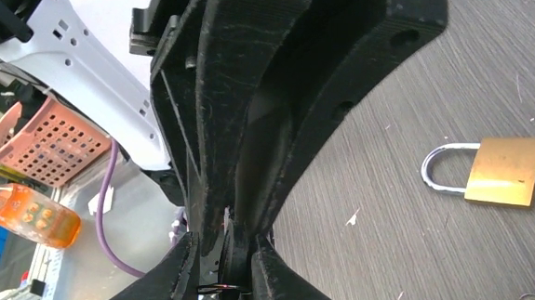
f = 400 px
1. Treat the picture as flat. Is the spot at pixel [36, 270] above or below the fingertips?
Below
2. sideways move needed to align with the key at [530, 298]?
Right by 0.229 m
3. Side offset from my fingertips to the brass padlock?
Right by 0.246 m
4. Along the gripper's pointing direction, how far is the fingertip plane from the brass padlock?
0.163 m
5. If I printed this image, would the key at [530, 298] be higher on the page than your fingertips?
No
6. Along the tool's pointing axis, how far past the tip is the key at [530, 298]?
0.048 m
